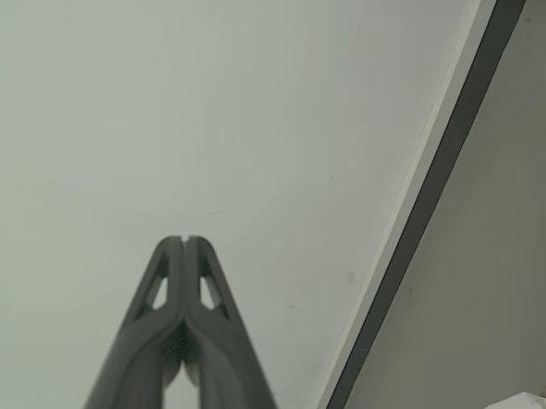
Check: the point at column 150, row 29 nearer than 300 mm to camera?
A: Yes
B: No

B

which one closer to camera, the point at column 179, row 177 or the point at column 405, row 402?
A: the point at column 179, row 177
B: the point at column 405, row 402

A

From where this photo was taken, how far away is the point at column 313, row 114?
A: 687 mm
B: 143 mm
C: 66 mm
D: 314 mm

A

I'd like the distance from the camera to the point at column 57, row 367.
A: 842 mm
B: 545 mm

A

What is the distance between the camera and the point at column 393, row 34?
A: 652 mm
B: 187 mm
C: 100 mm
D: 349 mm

A

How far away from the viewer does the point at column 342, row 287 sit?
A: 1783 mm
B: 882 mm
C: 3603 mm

B

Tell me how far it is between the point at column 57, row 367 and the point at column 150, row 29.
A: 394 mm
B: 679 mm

B

